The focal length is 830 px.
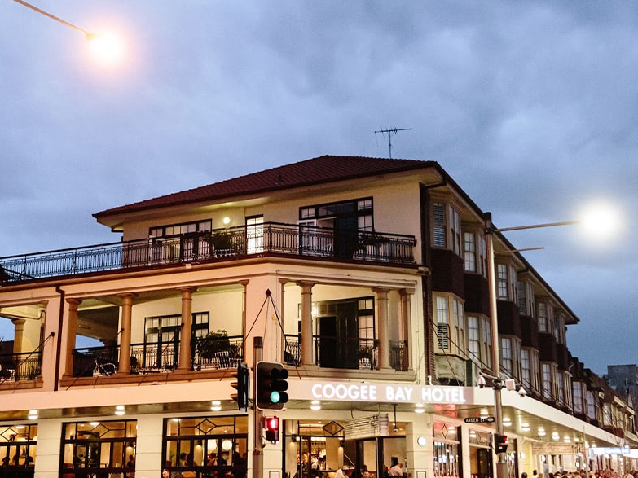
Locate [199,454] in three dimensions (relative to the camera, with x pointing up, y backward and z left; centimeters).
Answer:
(-692, -2632, 384)

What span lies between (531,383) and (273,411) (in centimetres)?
2160

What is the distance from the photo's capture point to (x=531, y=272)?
43.6m

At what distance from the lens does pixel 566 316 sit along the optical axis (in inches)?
2215

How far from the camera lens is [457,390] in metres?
25.0

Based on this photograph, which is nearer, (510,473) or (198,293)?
(198,293)

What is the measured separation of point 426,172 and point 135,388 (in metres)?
12.1

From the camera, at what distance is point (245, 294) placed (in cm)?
2664

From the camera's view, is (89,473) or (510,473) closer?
(89,473)

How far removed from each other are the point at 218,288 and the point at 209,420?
4772 millimetres

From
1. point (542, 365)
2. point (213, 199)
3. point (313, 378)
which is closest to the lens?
point (313, 378)

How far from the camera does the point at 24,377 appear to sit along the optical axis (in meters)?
30.2

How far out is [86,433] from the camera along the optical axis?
2802cm

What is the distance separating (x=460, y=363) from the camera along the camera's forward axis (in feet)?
96.1

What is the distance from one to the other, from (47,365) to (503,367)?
66.4 ft

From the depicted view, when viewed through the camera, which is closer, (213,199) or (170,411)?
(170,411)

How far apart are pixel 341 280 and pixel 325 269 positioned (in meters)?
0.63

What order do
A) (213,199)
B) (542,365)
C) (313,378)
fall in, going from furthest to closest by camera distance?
(542,365) > (213,199) > (313,378)

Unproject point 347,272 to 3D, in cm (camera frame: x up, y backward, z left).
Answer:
(-110, -2716, -93)

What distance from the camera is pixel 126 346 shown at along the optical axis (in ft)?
92.8

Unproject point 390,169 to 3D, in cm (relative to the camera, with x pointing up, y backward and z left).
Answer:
(240, -2913, -250)

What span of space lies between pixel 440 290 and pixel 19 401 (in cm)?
1453

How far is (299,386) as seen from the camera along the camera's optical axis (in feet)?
77.0
